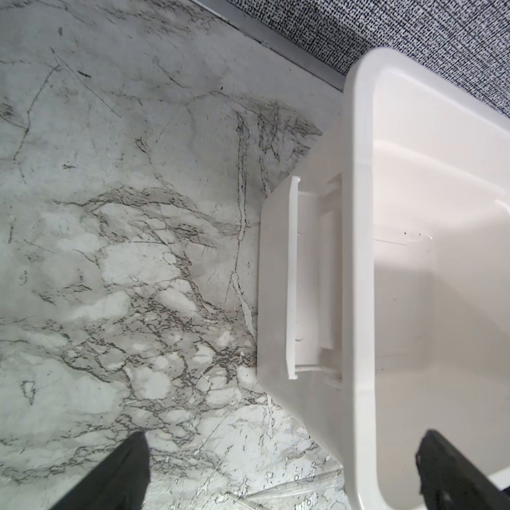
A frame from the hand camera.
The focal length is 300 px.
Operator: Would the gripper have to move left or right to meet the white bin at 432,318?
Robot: Right
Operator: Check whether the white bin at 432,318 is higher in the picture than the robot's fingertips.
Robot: Yes
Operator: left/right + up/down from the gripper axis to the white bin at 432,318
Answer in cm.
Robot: Right by 21.0 cm, then down by 14.4 cm
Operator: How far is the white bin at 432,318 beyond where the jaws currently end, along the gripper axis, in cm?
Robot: Around 28.3 cm
